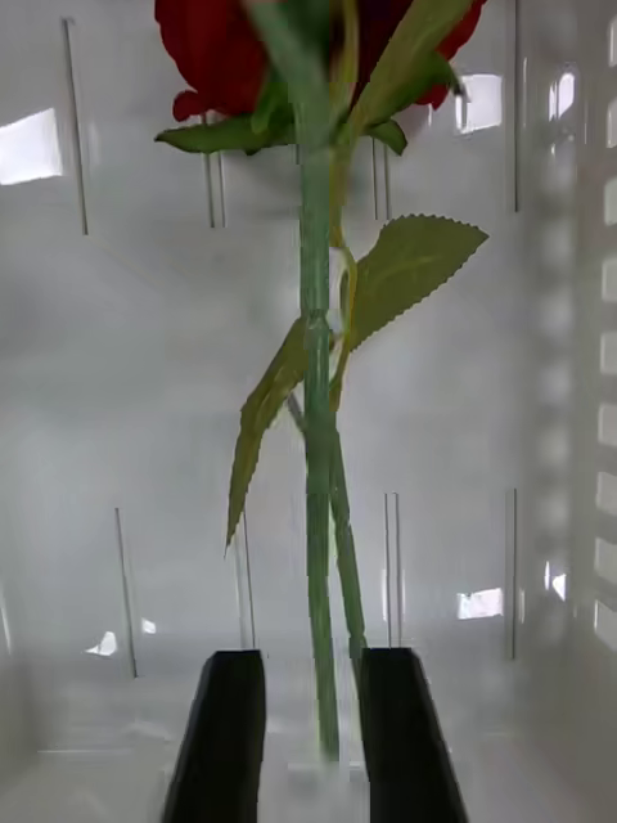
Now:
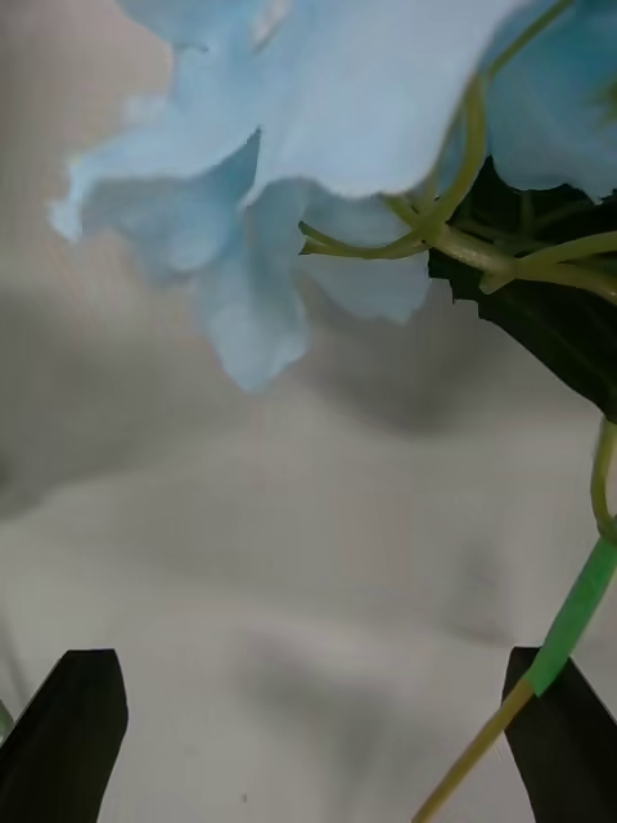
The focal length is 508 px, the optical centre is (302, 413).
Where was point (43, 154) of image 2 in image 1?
out of view
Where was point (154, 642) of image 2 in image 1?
out of view
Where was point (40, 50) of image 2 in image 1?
out of view
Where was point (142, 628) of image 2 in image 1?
out of view
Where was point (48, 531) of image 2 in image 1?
out of view
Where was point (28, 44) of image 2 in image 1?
out of view
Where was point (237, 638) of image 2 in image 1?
out of view
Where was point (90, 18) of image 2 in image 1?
out of view
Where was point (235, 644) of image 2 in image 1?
out of view
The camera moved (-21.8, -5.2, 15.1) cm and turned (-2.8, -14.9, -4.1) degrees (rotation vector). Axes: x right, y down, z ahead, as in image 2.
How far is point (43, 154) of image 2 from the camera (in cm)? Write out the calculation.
In image 1: out of view, so can't triangulate
Estimated depth: about 12.3 cm
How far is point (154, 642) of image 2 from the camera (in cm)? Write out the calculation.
In image 1: out of view, so can't triangulate
Estimated depth: about 14.1 cm
